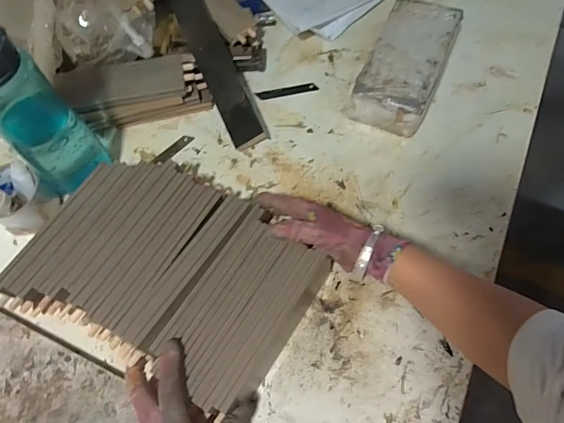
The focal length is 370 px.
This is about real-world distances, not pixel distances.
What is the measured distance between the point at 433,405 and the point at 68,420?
414 mm

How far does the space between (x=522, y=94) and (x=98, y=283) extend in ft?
2.21

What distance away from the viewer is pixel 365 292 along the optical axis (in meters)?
0.47

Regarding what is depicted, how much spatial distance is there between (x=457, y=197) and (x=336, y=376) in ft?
0.96

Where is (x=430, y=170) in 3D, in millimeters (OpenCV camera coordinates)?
(211, -56, 547)

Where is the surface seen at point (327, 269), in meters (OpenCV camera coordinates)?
(0.059, 0.076, 0.480)

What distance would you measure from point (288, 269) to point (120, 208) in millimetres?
227

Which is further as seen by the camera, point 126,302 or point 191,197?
point 191,197

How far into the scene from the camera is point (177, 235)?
43.8cm

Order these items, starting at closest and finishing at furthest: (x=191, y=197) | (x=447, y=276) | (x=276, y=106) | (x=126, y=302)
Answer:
(x=447, y=276)
(x=126, y=302)
(x=191, y=197)
(x=276, y=106)

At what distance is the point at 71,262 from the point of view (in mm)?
428

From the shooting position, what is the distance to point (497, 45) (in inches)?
25.97

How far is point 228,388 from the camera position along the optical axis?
35.9cm

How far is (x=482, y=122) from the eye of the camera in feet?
1.91

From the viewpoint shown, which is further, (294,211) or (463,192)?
(463,192)

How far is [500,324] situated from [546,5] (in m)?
0.65

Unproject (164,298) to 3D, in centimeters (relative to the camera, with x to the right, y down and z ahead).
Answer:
(-13.0, 9.7, 39.7)

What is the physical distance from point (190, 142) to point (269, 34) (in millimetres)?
258

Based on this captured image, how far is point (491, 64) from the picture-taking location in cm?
64.2

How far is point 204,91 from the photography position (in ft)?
1.97

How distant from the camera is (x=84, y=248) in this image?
0.44m

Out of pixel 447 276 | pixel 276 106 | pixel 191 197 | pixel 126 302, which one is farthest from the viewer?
pixel 276 106

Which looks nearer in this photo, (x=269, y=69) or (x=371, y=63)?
(x=371, y=63)
